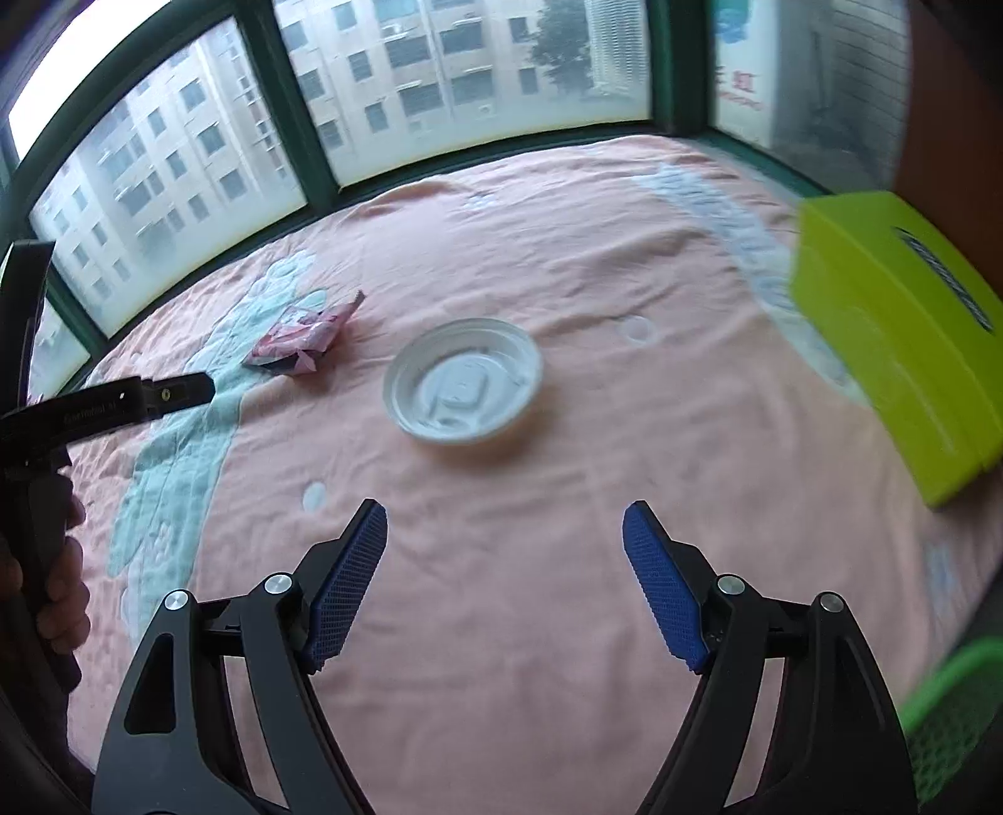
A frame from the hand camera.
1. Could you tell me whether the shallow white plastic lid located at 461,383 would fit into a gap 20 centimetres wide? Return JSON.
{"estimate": true}
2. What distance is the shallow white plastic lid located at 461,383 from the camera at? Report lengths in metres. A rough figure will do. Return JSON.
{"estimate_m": 0.24}
